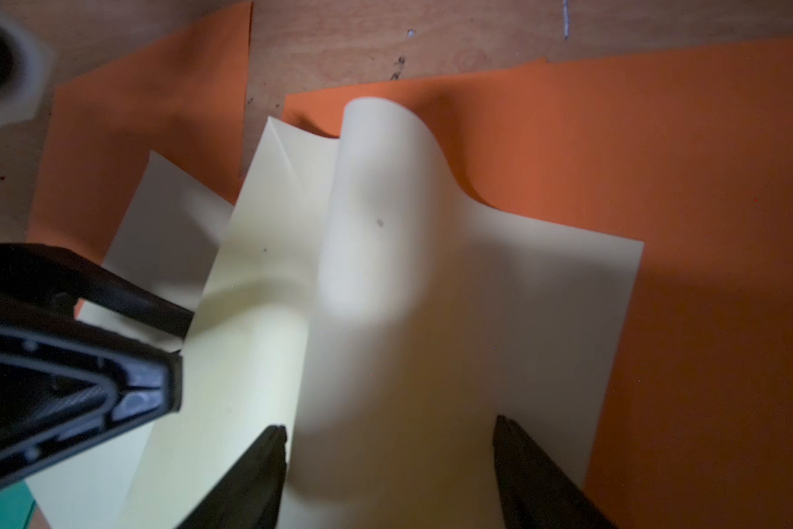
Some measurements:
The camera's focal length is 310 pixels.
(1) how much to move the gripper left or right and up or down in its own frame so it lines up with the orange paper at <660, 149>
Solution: Move 8.5 centimeters to the right and 7.6 centimeters up.
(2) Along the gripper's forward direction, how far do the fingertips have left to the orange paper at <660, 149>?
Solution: I'd say 3.8 centimeters.
